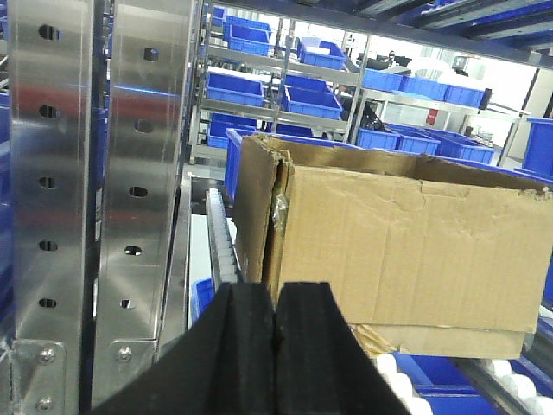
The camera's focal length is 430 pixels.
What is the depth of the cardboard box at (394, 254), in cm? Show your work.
Physical span ≈ 33.8 cm
Endpoints: (238, 234), (546, 274)
Span in pixels = √((546 - 238)² + (274 - 234)²) = 311 px
Depth = focal length · physical span / span in pixels = 430 · 33.8 / 311 = 46.7 cm
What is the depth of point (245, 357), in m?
0.083
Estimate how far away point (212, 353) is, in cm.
8.1
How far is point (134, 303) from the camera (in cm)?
33.0
